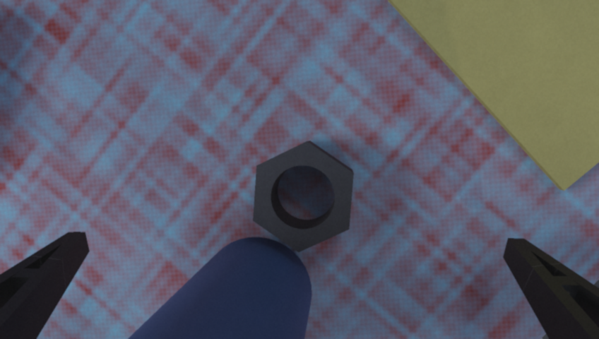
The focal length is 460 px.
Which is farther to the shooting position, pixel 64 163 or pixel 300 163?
pixel 64 163

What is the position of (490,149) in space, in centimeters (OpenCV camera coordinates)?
(5.4, -0.6, 12.9)

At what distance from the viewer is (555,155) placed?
12.5 cm

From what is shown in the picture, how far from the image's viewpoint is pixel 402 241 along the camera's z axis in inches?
5.24

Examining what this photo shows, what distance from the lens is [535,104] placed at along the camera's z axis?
0.12m

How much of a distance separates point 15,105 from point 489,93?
0.14 m

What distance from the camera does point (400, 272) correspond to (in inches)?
5.27

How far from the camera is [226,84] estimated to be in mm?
134

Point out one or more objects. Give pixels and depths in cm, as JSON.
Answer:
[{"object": "nut", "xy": [293, 225], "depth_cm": 12.4}]

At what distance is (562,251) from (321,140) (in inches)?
2.94

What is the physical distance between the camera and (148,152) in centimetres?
13.8

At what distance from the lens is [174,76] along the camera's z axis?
0.14 m

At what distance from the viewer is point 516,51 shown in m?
0.12

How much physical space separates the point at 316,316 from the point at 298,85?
69 mm

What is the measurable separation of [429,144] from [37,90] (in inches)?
4.64

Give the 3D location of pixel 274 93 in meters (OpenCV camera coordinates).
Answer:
(-0.007, -0.022, 0.133)
